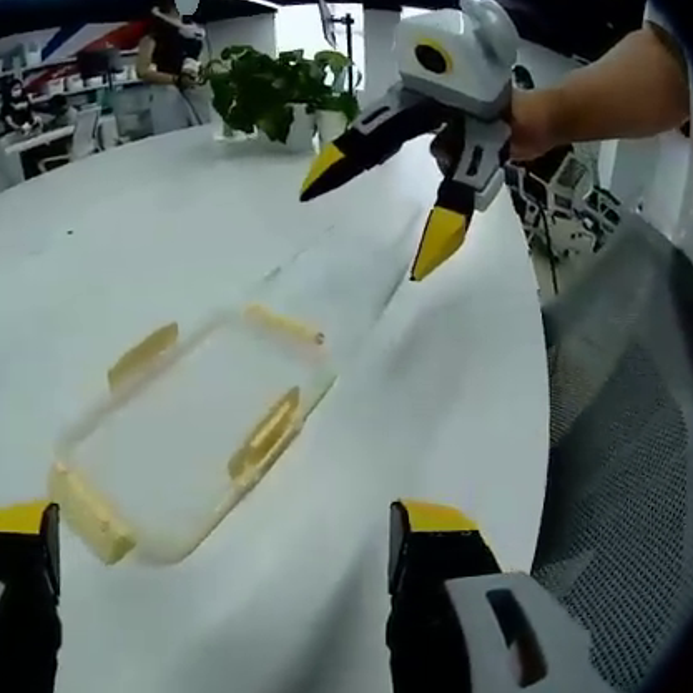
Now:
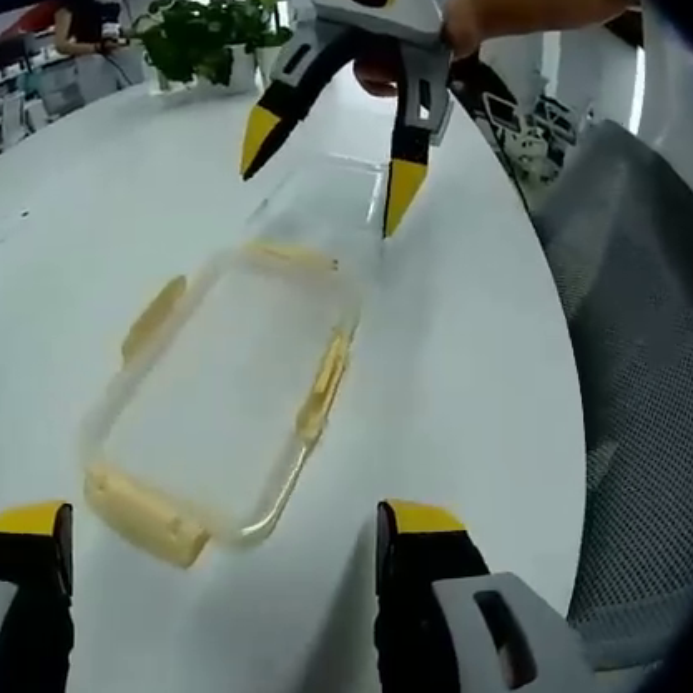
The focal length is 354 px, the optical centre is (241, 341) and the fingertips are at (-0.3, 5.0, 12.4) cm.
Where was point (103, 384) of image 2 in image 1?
[85, 403]
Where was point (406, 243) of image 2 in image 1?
[396, 329]
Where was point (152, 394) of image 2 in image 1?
[126, 421]
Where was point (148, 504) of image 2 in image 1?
[92, 503]
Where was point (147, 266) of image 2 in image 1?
[157, 307]
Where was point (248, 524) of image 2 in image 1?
[169, 541]
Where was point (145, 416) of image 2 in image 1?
[113, 435]
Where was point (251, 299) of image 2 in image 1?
[237, 356]
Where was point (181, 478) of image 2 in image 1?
[126, 490]
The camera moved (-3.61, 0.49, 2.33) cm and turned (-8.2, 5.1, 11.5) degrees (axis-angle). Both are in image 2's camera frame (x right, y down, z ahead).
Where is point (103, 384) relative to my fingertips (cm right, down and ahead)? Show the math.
In image 1: (85, 403)
Lens distortion: too large to triangulate
Depth by eye ~ 20.1 cm
Right of the camera ~ -8.3 cm
Down from the camera ~ 2.6 cm
From the fingertips = (right, down, depth) - fingertips = (-8.3, 2.6, 20.1) - (-0.3, 5.0, 12.4) = (-8.0, -2.4, 7.7) cm
Between the fingers? no
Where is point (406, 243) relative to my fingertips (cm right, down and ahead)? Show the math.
In image 1: (396, 329)
Lens distortion: too large to triangulate
Depth by eye ~ 25.6 cm
Right of the camera ~ 13.3 cm
Down from the camera ~ -8.0 cm
From the fingertips = (right, down, depth) - fingertips = (13.3, -8.0, 25.6) - (-0.3, 5.0, 12.4) = (13.6, -13.0, 13.2) cm
Between the fingers? no
